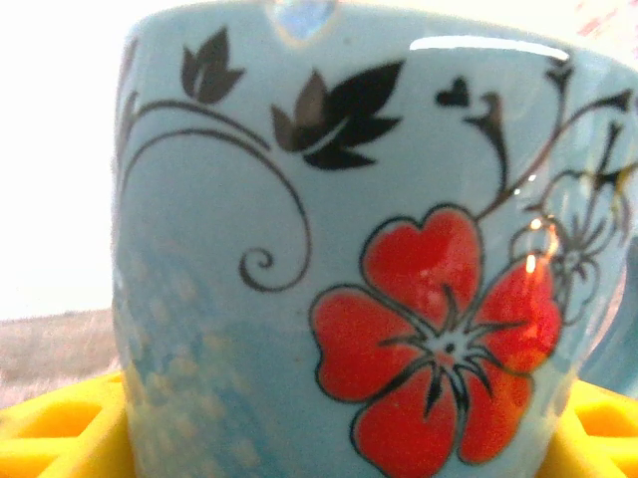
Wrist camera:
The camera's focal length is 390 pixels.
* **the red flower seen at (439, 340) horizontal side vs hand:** Right.
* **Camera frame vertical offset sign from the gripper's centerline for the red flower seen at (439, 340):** Up.
